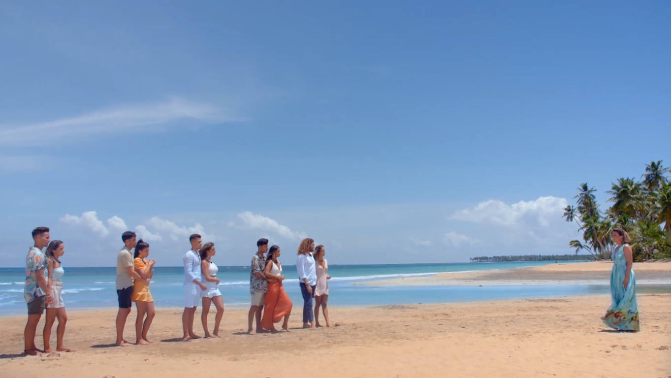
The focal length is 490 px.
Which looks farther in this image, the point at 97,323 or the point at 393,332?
the point at 97,323

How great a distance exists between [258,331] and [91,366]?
3.38 meters

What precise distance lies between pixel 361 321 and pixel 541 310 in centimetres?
472

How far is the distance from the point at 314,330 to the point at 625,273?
5491 mm

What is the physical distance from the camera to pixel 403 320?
10.8 m

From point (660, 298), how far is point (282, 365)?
1333cm

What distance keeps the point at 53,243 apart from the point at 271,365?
3852 millimetres

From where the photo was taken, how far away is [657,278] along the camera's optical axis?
26.4m

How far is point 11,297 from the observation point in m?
25.3

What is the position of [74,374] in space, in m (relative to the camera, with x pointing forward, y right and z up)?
(5.72, -3.06, -2.17)

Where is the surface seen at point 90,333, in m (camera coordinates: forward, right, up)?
(10.15, -5.08, -3.00)

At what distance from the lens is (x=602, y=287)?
877 inches

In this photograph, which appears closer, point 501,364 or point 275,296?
point 501,364

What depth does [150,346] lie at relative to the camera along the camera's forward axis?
24.9ft

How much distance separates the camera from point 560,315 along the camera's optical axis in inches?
420

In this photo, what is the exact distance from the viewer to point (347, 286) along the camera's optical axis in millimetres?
31031

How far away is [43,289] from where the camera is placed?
6770 mm

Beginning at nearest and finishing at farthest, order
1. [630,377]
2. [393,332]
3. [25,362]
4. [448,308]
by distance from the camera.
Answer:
[630,377]
[25,362]
[393,332]
[448,308]

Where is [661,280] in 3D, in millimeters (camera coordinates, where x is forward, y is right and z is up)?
(25125, 16759, -4696)

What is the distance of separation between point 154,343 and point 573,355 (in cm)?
629

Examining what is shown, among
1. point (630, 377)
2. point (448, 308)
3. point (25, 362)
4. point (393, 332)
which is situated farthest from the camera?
point (448, 308)

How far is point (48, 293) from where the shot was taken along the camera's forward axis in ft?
22.5

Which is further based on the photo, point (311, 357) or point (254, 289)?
point (254, 289)
